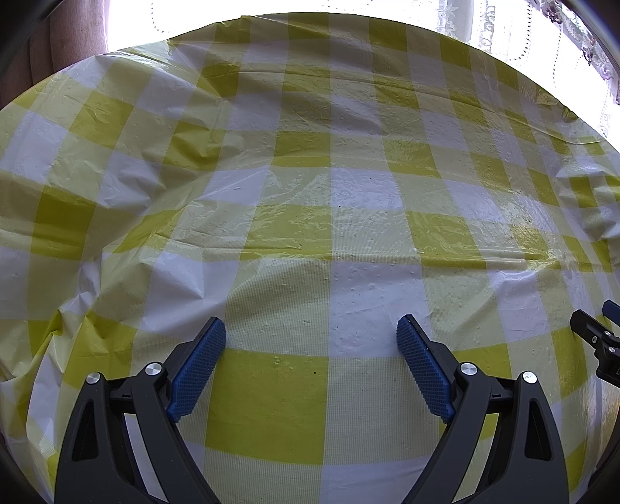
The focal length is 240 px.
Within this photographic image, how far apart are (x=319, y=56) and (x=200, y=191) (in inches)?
9.47

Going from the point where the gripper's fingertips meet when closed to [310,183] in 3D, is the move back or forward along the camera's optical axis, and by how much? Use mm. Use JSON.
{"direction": "forward", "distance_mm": 64}

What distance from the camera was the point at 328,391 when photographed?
10.2 cm

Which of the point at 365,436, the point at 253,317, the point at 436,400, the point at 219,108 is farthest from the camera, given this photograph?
the point at 219,108

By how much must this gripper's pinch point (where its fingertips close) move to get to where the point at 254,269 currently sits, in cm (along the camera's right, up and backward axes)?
(-3.2, 2.9, -0.9)

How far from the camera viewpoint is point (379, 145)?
0.750ft

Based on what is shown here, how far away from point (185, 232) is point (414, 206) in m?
0.177

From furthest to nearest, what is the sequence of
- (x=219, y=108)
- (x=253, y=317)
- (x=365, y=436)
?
(x=219, y=108), (x=253, y=317), (x=365, y=436)

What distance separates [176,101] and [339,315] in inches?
10.55

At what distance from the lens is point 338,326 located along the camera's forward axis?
122 mm

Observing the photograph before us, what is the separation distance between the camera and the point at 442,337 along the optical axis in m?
0.115

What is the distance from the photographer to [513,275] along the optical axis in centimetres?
13.6

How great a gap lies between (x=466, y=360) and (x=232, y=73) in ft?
1.194

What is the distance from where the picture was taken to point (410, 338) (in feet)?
0.317

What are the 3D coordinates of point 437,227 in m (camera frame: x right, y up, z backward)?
(0.098, 0.024, -0.165)

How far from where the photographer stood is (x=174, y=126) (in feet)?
0.635

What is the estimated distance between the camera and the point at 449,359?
2.90 inches

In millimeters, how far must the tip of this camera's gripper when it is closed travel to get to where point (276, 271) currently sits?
34

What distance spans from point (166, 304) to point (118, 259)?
0.193 feet

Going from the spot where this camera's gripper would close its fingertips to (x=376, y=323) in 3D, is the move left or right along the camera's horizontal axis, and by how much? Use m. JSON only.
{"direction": "right", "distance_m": 0.036}

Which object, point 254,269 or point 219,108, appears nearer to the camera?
point 254,269

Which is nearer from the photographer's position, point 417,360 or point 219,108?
point 417,360

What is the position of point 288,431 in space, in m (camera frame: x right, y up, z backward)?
(-0.010, -0.079, -0.090)

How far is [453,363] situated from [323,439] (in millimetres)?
66

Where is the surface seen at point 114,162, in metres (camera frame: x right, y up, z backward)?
(-0.176, 0.087, -0.149)

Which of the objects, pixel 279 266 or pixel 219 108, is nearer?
pixel 279 266

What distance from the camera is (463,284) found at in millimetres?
134
